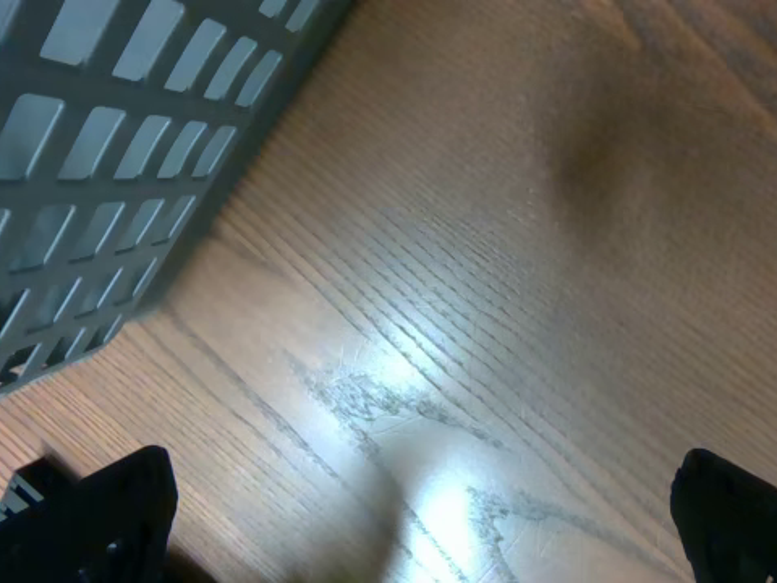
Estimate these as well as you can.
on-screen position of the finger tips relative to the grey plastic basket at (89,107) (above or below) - below
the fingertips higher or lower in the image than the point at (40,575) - higher
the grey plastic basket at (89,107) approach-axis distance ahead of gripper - 3 inches
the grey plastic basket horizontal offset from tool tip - 4 inches to the left
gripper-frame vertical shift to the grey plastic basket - 2 inches up
